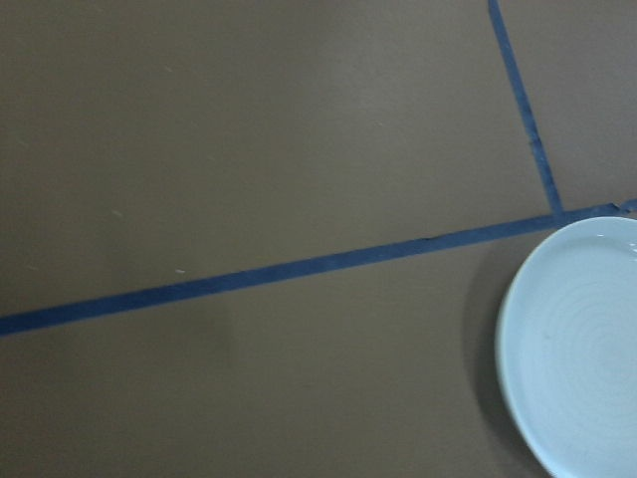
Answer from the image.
1. Range to pixel [545, 160]?
A) 337 mm B) 183 mm C) 623 mm
A)
2. Depth of pixel [379, 207] from the viewer?
A) 154 mm B) 309 mm C) 76 mm
B)
3. how far away is pixel [215, 38] from pixel [198, 25]
(in mm)
14 mm
4. Estimate depth: pixel [188, 163].
A) 292 mm B) 439 mm
A)
